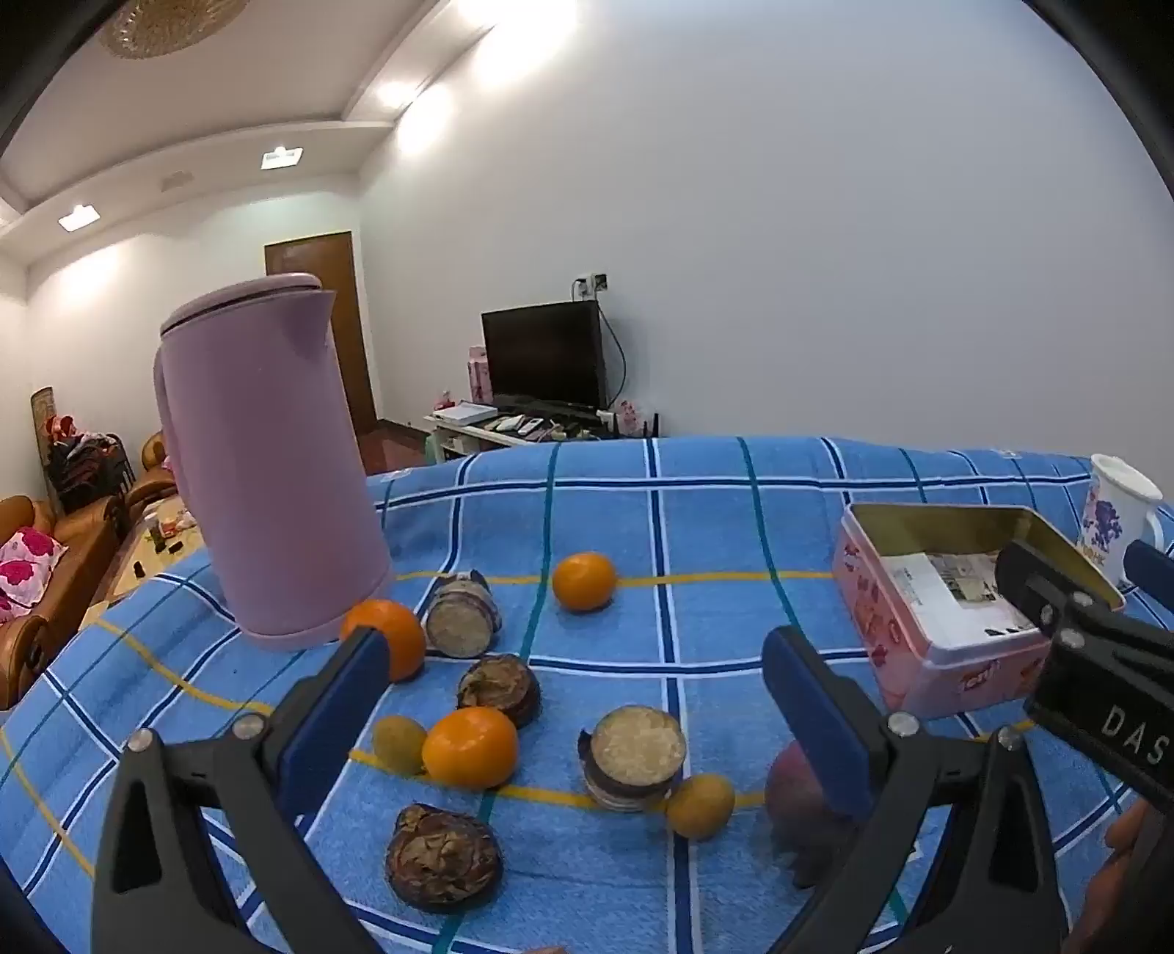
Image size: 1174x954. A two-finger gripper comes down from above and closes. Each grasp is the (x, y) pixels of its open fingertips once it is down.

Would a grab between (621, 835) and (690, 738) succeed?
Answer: Yes

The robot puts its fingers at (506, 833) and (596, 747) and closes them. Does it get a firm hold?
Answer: No

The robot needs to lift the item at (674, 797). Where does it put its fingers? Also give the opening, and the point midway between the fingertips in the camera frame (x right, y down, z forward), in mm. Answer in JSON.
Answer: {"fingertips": [[579, 833], [707, 739]], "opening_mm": 69, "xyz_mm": [30, 113, 151]}

